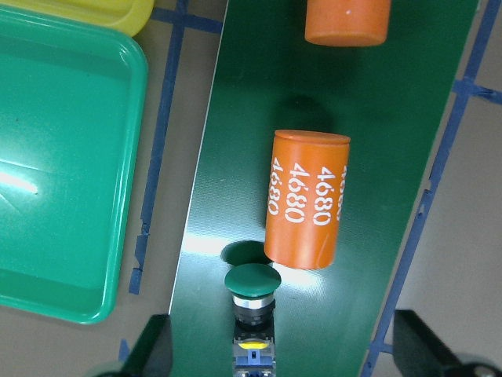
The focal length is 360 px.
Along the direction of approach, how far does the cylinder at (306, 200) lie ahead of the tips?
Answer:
About 0.053 m along the axis.
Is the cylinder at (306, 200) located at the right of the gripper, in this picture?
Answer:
yes
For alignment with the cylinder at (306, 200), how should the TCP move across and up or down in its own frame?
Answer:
The gripper should go 0.019 m right and 0.045 m up.
